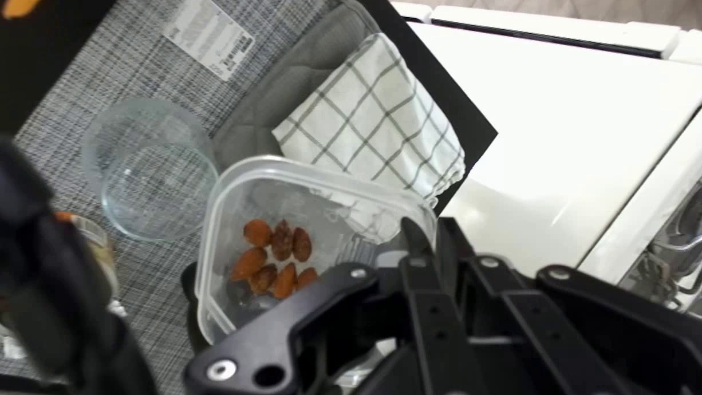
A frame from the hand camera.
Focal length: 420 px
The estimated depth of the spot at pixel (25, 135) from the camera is 12.1 inches.
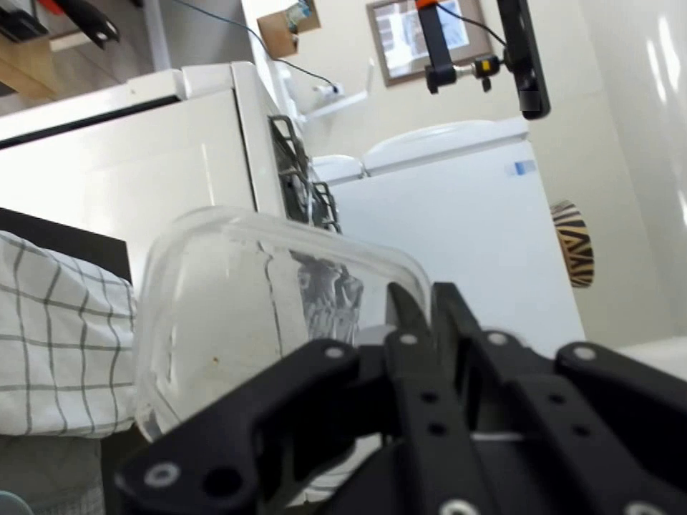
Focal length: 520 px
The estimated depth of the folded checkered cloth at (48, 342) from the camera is 16.0 inches.
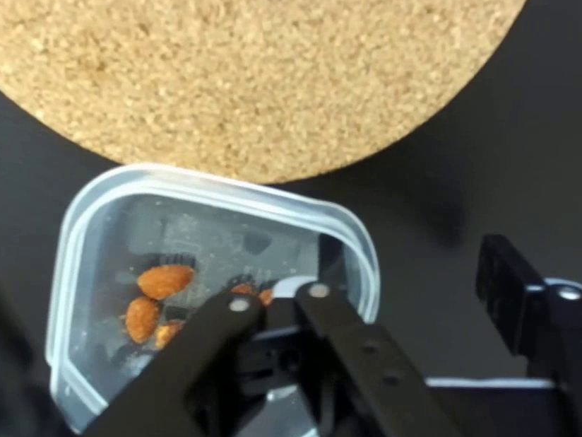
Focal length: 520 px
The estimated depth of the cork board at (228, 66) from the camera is 6.1 inches.
